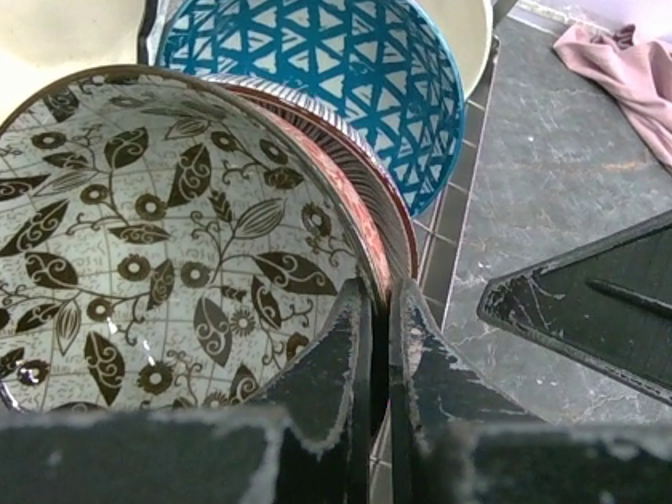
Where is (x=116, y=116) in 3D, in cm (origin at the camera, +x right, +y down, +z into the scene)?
(-5.4, -3.4, 15.8)

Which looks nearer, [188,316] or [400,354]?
[400,354]

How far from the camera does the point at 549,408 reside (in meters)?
0.34

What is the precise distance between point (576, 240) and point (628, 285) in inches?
10.62

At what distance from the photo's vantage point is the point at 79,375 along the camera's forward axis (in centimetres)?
18.3

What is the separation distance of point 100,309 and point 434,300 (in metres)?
0.19

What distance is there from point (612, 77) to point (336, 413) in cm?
57.3

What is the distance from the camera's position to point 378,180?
0.15 meters

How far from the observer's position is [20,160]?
0.531 ft

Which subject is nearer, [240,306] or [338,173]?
[338,173]

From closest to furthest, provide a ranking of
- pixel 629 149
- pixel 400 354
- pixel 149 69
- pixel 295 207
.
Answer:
pixel 400 354 < pixel 149 69 < pixel 295 207 < pixel 629 149

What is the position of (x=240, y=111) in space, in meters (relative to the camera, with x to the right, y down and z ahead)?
(-0.021, -0.031, 0.140)

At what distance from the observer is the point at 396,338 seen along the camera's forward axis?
0.11 metres

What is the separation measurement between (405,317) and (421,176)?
0.16 meters

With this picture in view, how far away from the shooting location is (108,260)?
7.40 inches

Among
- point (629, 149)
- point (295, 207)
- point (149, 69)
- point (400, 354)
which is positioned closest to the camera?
point (400, 354)

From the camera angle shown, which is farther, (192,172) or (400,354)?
(192,172)

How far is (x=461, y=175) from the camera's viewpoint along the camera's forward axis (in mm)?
405

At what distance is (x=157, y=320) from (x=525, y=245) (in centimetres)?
27.4

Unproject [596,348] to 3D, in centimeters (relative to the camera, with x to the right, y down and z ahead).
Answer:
(7.6, 2.8, 17.8)

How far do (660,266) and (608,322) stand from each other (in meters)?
0.02

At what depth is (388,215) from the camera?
6.08 inches

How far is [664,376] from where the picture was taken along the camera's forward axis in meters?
0.17
